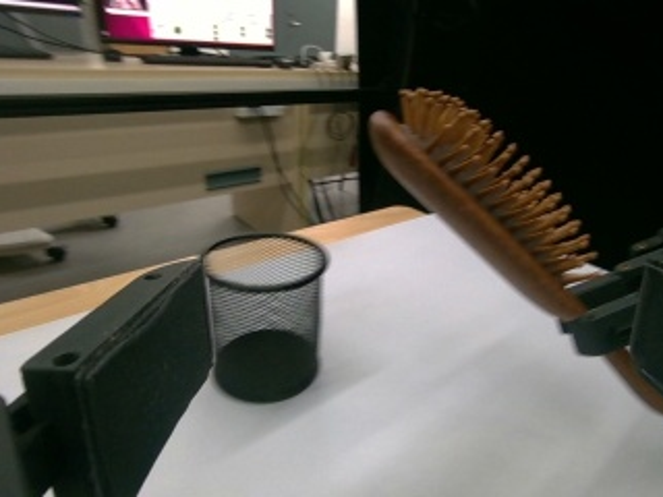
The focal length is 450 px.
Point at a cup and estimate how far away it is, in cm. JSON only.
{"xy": [262, 266], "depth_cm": 34.3}
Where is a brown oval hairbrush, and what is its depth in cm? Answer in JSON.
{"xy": [467, 177], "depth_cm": 18.5}
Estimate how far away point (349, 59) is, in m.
1.754
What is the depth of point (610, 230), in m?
1.295
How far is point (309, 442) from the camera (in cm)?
29.5
